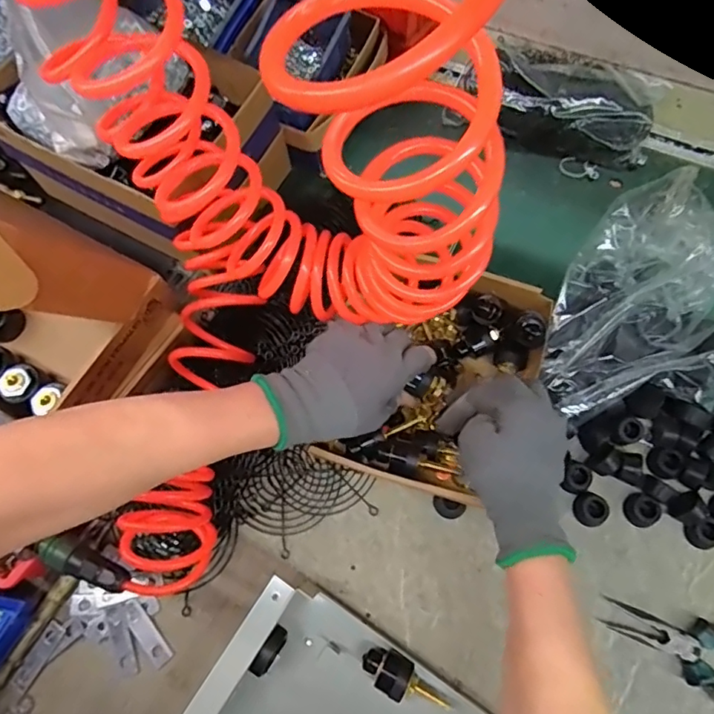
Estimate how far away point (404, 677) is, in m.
0.419
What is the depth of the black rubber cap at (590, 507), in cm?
48.6
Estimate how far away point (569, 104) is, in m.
0.599
